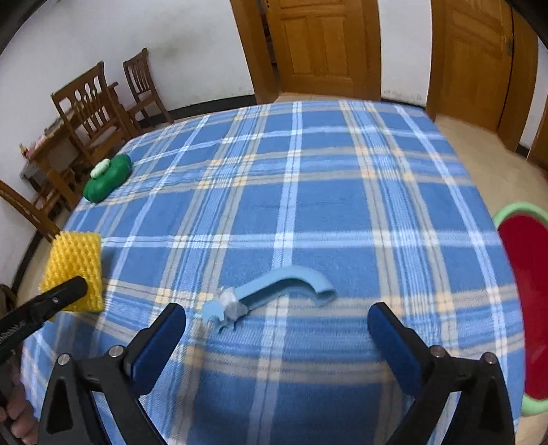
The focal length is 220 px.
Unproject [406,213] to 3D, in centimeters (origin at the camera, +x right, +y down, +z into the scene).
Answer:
(10.0, -0.9, 14.6)

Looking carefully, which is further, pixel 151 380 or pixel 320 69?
pixel 320 69

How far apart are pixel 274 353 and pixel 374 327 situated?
0.181 feet

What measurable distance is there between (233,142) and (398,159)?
0.19 metres

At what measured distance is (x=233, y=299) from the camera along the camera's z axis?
4.41 inches

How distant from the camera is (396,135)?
213 mm

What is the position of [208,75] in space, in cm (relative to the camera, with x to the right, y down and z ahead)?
(-56.0, -129.1, 155.7)

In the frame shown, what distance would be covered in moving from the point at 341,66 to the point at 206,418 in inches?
78.18

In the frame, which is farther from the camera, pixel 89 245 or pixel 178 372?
pixel 89 245

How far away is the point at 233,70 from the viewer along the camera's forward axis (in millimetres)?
1488

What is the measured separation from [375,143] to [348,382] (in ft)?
0.71

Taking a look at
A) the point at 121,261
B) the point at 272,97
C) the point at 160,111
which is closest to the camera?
the point at 121,261

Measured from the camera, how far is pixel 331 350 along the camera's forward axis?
10.1 cm

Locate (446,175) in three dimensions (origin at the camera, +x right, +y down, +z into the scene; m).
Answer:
(0.166, -0.050, 0.163)

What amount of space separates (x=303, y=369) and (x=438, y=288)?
9.6cm

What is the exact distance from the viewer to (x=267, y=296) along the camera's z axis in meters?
0.12

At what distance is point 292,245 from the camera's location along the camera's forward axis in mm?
148

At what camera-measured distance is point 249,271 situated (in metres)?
0.14

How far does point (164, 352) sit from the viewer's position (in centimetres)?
7.7

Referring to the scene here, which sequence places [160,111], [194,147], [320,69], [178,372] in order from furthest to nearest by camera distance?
[160,111] → [320,69] → [194,147] → [178,372]

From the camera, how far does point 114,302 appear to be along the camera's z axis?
145 mm

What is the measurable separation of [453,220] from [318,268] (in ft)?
0.39

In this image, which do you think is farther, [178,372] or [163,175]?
[163,175]
